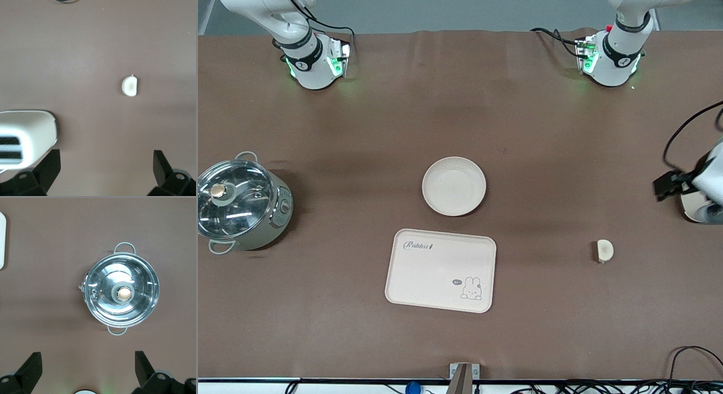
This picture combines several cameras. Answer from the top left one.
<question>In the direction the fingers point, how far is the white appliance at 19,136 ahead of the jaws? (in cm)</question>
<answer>approx. 24.8 cm</answer>
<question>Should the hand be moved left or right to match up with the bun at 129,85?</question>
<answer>right</answer>
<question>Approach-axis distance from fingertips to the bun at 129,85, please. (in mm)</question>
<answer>approx. 363 mm</answer>
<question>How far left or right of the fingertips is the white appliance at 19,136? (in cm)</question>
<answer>left 24.8 cm</answer>
